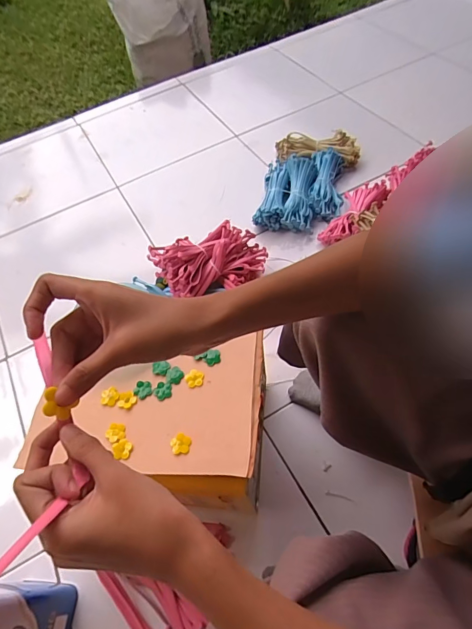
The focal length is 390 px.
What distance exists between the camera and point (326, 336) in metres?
0.353

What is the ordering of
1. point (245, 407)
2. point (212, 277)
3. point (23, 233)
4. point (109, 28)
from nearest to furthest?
1. point (245, 407)
2. point (212, 277)
3. point (23, 233)
4. point (109, 28)

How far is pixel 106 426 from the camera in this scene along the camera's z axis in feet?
1.555

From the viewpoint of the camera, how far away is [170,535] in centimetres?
22.2

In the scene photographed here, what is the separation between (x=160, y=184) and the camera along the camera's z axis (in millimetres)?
1062

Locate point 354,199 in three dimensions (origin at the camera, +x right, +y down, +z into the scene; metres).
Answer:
(0.284, -0.276, 0.922)

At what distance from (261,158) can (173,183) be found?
0.261 m

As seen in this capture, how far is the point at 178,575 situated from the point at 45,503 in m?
0.086

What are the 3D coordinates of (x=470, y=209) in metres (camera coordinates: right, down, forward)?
(0.158, -0.071, 0.260)

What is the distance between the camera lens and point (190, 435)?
46.0 centimetres

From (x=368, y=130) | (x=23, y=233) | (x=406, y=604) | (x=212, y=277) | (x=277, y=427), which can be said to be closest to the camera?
(x=406, y=604)

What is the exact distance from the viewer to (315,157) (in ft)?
3.149

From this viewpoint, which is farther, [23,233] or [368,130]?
[368,130]

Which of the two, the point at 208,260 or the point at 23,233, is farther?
the point at 23,233

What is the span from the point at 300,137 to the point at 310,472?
0.812m

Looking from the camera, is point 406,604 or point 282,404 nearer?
point 406,604

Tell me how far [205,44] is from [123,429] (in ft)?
5.440

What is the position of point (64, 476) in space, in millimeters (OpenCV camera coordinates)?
(-102, 96, 229)

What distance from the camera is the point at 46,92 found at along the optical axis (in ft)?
6.058

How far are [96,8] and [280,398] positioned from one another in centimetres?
262.1

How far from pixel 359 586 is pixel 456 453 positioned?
0.547ft

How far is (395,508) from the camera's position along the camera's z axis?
1.970 feet

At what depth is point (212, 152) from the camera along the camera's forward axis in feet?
3.531
